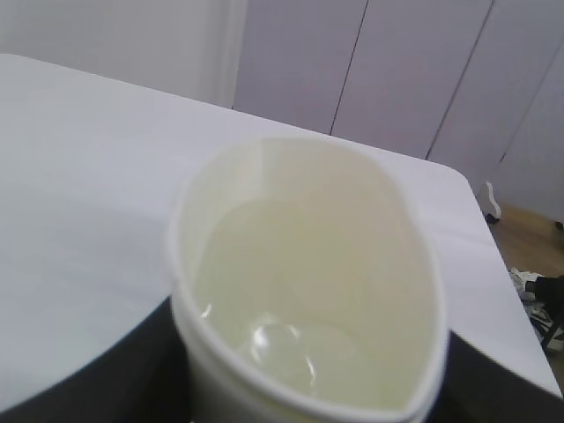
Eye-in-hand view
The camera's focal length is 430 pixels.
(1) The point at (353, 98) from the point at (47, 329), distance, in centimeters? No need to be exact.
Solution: 153 cm
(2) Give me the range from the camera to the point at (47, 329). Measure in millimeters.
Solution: 220 mm
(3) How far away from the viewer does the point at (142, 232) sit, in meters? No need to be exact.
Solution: 0.30 m
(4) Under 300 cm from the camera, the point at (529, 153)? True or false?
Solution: true
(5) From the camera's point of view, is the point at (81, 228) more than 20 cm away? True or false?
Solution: true
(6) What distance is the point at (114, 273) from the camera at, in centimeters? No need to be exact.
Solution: 26 cm
